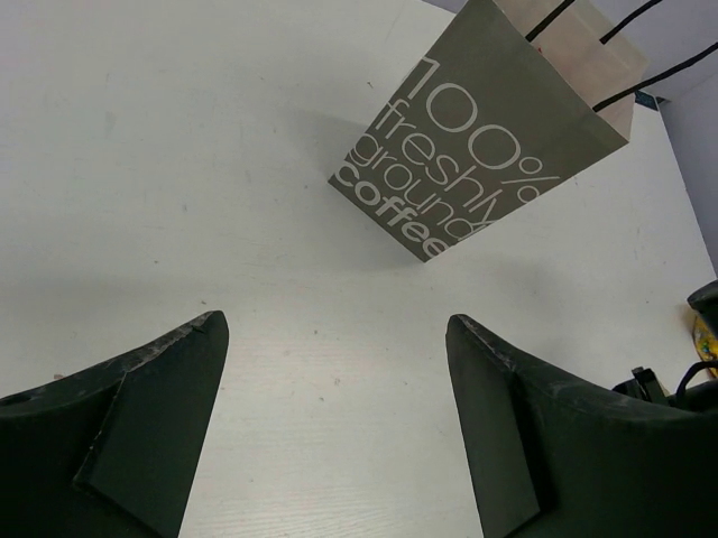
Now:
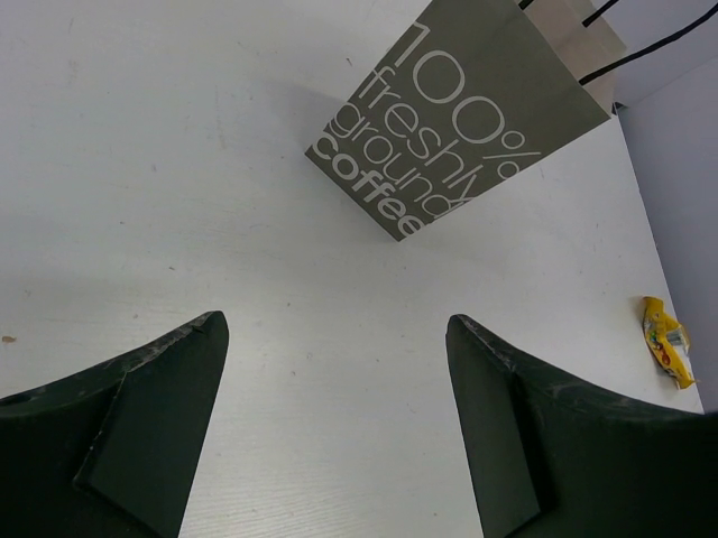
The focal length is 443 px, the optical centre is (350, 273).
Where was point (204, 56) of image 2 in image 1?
[229, 95]
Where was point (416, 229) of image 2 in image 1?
[441, 250]
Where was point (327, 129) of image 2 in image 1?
[347, 158]
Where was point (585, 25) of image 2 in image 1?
[602, 42]
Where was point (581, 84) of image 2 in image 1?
[595, 111]
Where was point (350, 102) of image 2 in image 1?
[368, 133]
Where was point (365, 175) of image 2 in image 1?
[387, 201]
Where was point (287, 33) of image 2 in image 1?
[308, 63]
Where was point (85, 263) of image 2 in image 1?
[124, 303]
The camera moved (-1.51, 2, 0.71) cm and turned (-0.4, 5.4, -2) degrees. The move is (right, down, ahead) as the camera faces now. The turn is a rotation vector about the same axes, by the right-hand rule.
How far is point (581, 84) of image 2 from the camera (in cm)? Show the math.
In image 1: (595, 111)
Lens distortion: small
Corrected for the turn = (595, 111) rotated by (0.4, -5.4, 2) degrees = (549, 123)
Parallax in y = 123 − 84 = 39 px
Pixels from centre = 123 − 273 = -150 px
Depth = (focal length × move down − pixels from centre × move ahead) ÷ parallax = (443 × 2 − (-150) × 0.71) ÷ 39 = (886 − (-106.5)) ÷ 39 = 992.5 ÷ 39 = 25.4 cm
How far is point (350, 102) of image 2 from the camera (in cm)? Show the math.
In image 1: (368, 133)
Lens distortion: small
Corrected for the turn = (368, 133) rotated by (0.4, -5.4, 2) degrees = (331, 130)
Parallax in y = 130 − 102 = 28 px
Pixels from centre = 130 − 273 = -143 px
Depth = (focal length × move down − pixels from centre × move ahead) ÷ parallax = (443 × 2 − (-143) × 0.71) ÷ 28 = (886 − (-101.53)) ÷ 28 = 987.53 ÷ 28 = 35.3 cm
